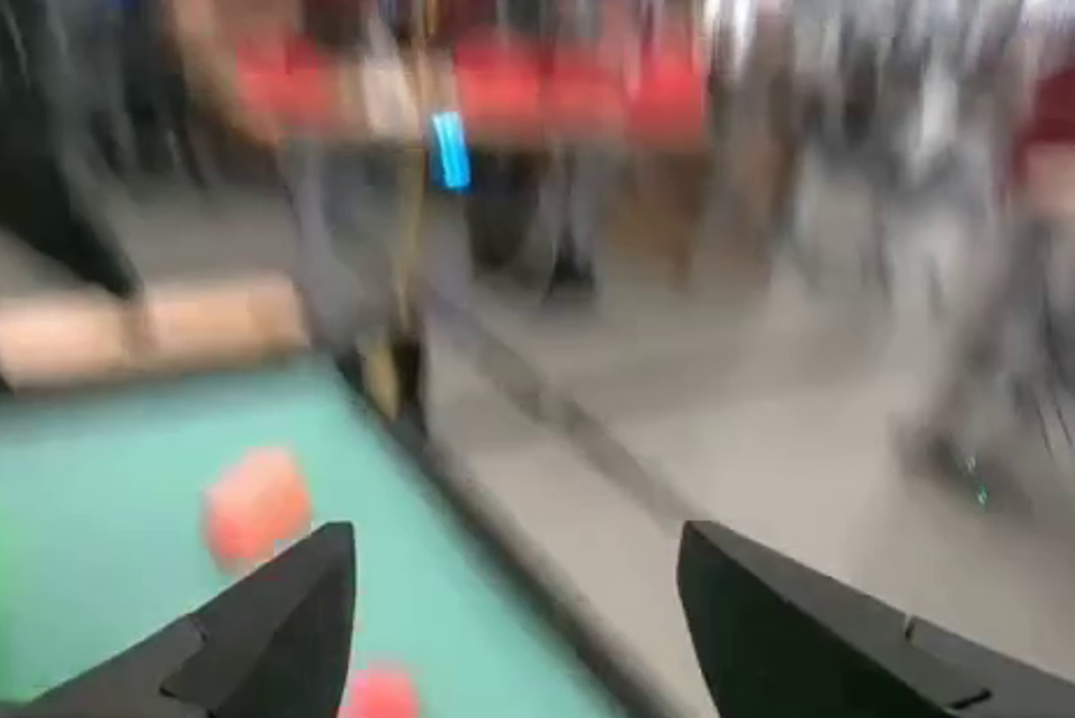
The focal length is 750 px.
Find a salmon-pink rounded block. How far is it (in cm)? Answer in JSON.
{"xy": [258, 503], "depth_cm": 43.7}
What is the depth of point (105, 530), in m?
0.447
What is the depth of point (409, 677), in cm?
37.1
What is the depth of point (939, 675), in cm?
6.1
